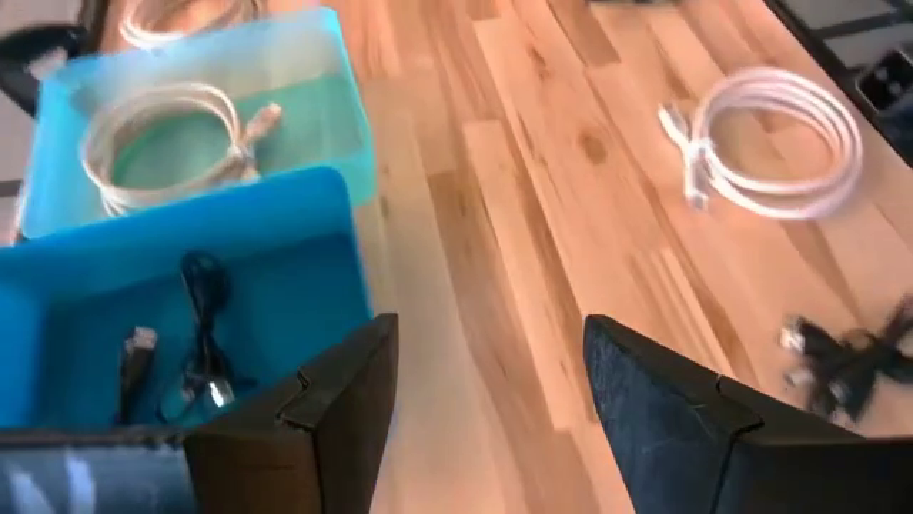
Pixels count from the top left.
For the teal bin at x=274, y=59 to be centred across the width of the image, it must move to the right.
Vertical direction in the photo, the blue bin at x=90, y=280 to the teal bin at x=274, y=59: up.
The gripper lines up with the blue bin at x=90, y=280 by moving to the left.
